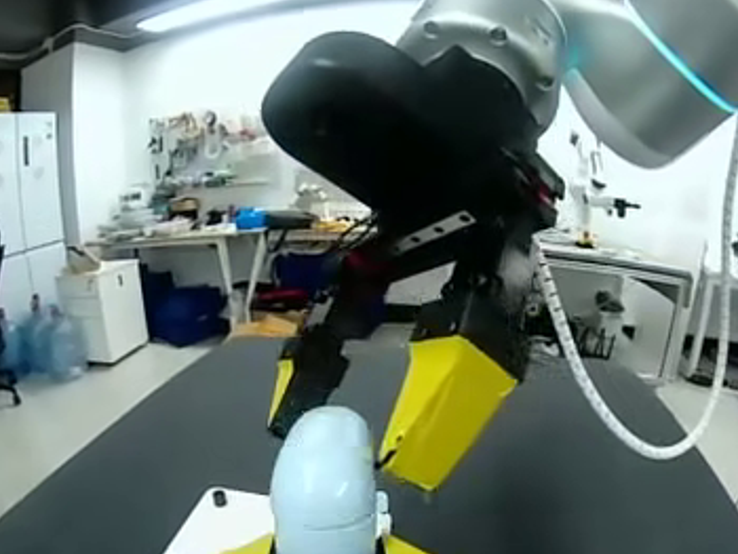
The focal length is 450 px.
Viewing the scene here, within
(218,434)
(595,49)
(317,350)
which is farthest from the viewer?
(218,434)

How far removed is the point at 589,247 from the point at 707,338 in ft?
5.257

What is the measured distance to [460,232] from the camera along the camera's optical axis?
162 mm

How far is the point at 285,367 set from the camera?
20.0 cm

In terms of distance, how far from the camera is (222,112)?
3217 mm

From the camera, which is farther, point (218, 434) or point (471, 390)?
point (218, 434)

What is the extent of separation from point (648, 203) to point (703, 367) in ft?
3.808

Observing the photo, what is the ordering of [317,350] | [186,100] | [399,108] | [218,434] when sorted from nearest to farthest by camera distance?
[399,108] < [317,350] < [218,434] < [186,100]

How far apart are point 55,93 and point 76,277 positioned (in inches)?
73.48

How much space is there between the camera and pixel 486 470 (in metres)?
0.380

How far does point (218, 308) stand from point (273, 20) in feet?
7.564

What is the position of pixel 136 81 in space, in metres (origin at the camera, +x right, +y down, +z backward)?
(-1.994, -1.880, -3.343)

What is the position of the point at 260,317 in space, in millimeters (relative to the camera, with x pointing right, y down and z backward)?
(-674, 240, -2710)

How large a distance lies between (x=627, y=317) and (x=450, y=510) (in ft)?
9.812

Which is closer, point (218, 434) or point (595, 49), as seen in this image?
point (595, 49)

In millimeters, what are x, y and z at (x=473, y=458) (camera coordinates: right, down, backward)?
(105, 173, -401)

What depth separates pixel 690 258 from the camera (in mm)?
2366

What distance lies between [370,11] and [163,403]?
3.246m

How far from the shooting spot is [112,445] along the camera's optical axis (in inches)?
15.69

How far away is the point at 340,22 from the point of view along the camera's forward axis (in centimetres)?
296.0

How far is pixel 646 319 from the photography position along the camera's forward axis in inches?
101.00

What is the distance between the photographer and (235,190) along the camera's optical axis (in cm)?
330.2
